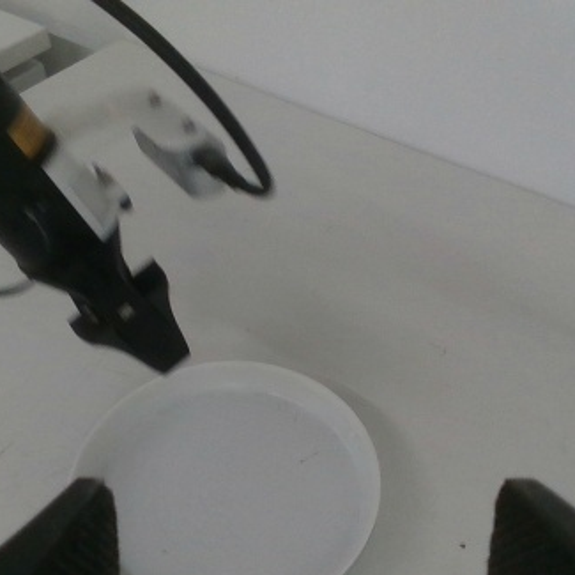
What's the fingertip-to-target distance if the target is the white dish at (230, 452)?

~40.4 centimetres

